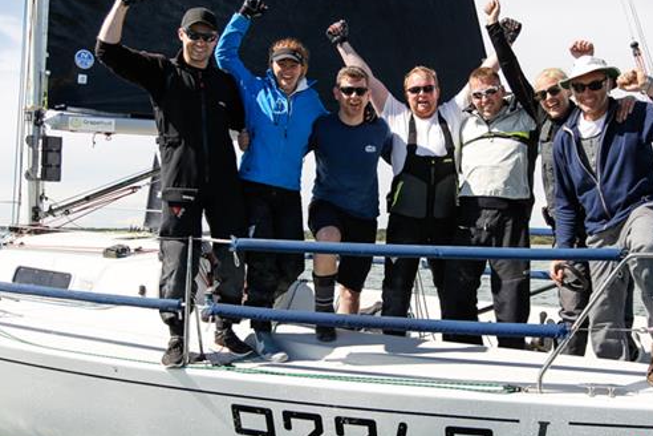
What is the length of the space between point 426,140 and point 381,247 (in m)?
1.10

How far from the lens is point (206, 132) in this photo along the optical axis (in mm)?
3586

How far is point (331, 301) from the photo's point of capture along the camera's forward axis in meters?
3.88

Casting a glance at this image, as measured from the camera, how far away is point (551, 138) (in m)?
4.08

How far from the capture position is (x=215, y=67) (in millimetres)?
3829

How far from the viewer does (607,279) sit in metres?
2.91

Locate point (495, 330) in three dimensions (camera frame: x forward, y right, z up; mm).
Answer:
(3030, 735, -487)

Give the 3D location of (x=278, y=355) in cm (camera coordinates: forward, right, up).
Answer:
(353, -23, -67)

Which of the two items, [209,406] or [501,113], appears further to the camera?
[501,113]

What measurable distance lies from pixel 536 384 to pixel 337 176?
154 cm

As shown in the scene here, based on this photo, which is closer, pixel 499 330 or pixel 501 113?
pixel 499 330

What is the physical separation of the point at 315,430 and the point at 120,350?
1.15 metres

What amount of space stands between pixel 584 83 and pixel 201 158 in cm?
188

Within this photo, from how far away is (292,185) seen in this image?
12.5 ft

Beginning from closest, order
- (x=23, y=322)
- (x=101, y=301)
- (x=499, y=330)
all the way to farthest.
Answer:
(x=499, y=330) → (x=101, y=301) → (x=23, y=322)

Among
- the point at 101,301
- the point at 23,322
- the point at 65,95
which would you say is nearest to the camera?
the point at 101,301

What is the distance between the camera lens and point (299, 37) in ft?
21.5

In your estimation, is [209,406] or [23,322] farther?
[23,322]

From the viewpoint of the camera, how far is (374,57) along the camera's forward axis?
6288 millimetres

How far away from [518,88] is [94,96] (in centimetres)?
395

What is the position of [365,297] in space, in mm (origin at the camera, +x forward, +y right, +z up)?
(5651, 316, -628)

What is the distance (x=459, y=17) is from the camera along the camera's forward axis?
254 inches

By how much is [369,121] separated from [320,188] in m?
0.46
